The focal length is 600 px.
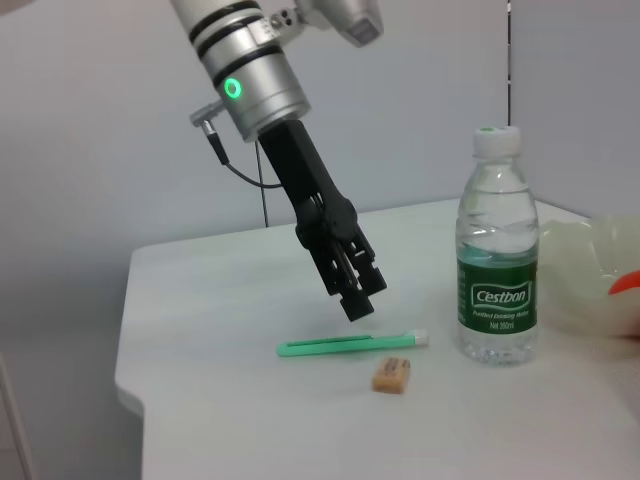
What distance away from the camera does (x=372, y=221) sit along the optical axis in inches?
35.18

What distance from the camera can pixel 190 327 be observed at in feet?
1.907

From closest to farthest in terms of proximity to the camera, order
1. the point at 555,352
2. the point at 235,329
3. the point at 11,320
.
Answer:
1. the point at 555,352
2. the point at 235,329
3. the point at 11,320

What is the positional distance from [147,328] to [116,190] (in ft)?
1.057

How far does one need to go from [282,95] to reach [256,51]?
0.114ft

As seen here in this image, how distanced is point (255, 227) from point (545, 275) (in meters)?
0.500

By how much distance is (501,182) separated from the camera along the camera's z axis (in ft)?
1.438

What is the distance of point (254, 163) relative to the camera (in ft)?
2.904

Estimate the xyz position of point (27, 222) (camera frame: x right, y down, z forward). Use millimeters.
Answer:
(-403, -25, 824)

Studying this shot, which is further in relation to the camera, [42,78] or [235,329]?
[42,78]

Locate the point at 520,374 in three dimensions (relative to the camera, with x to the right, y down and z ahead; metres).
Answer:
(0.145, 0.100, 0.456)

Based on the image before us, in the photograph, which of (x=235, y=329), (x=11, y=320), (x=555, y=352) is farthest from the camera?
(x=11, y=320)

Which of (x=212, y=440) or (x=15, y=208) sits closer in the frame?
(x=212, y=440)

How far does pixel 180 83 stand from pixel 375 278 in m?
0.492

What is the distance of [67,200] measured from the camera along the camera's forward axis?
82.9 cm

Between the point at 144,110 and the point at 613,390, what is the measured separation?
0.659 meters

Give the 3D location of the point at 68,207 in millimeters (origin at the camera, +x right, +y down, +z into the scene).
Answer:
(-352, -46, 832)

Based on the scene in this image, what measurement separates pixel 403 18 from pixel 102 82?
0.425 metres

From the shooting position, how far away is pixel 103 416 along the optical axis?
0.933 meters

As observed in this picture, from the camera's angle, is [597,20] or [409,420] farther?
[597,20]

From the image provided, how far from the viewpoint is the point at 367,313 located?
450mm

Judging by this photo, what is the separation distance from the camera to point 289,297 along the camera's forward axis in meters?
0.636

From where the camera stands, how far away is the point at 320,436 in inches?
15.71
